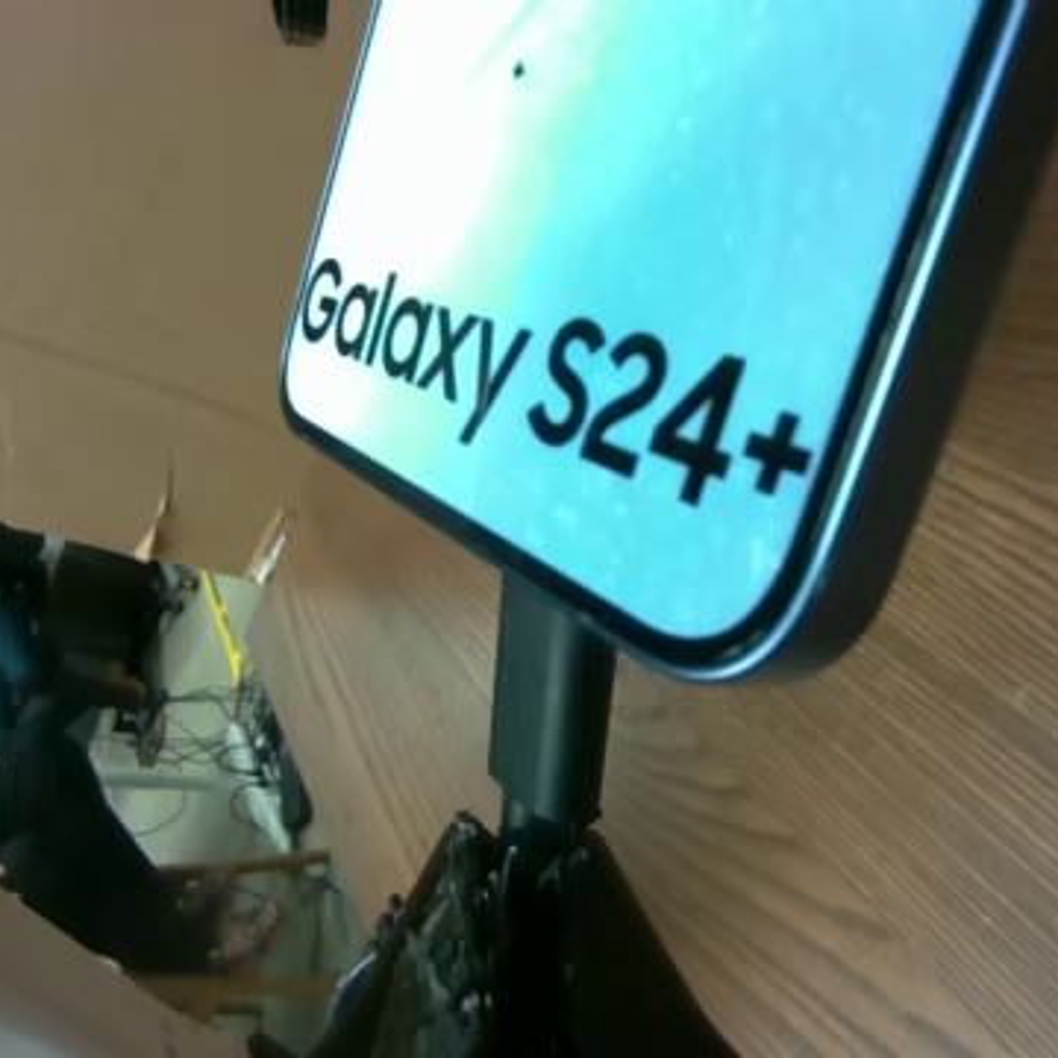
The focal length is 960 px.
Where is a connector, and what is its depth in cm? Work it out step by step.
Pixel: (556, 692)
Edges: (494, 696), (608, 707)
Span in pixels = sqrt((608 - 494)^2 + (707 - 696)^2) = 115 px
True span ≈ 1.1 cm
Depth = focal length * true span / span in pixels = 960 * 1.1 / 115 = 9.2 cm
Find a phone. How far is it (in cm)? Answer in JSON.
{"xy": [645, 265], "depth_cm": 6.3}
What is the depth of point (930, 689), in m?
0.35
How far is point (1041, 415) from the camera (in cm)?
34.2
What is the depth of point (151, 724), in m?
3.22
